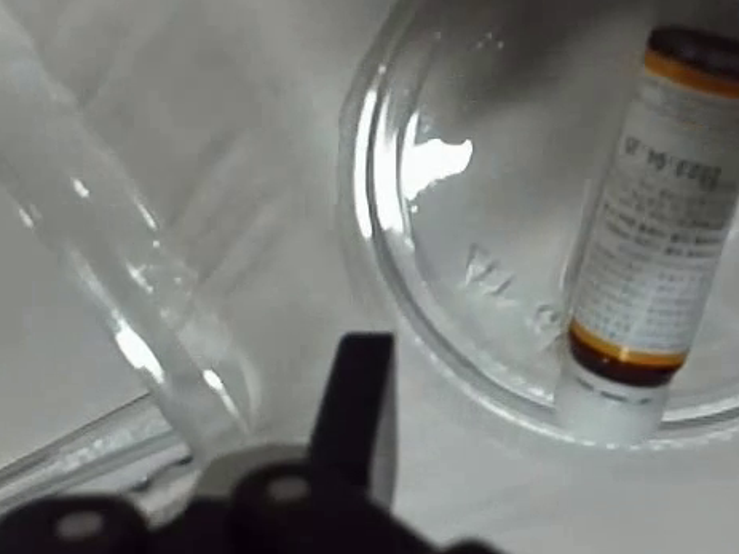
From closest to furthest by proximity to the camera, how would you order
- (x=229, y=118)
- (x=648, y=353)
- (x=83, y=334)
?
(x=648, y=353)
(x=229, y=118)
(x=83, y=334)

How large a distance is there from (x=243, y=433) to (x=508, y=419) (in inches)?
2.27

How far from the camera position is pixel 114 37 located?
231 millimetres

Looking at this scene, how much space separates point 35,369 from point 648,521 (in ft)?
0.449

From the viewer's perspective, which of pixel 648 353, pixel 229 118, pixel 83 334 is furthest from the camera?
pixel 83 334

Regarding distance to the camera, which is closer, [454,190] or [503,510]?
[454,190]

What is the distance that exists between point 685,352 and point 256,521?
12.7 cm

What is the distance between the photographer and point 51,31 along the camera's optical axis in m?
0.232

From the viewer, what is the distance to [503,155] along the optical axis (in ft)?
0.750

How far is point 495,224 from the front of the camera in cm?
23.4

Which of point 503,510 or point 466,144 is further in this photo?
point 503,510

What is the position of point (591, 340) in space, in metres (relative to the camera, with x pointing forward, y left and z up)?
(0.217, -0.042, -0.012)

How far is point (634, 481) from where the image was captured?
0.252 meters

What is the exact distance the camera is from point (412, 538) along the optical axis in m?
0.108

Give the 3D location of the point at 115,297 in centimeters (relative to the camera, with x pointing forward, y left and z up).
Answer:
(25.1, 5.2, -0.4)

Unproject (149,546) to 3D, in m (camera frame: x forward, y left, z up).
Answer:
(0.114, 0.020, -0.025)

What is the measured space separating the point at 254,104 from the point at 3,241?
0.061m

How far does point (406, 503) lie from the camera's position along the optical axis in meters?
0.262

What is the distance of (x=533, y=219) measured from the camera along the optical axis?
0.764 feet

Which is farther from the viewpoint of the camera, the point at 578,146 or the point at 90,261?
the point at 90,261

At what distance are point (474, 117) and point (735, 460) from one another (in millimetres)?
94

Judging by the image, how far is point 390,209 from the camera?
23.6cm

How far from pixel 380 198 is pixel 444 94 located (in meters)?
0.025
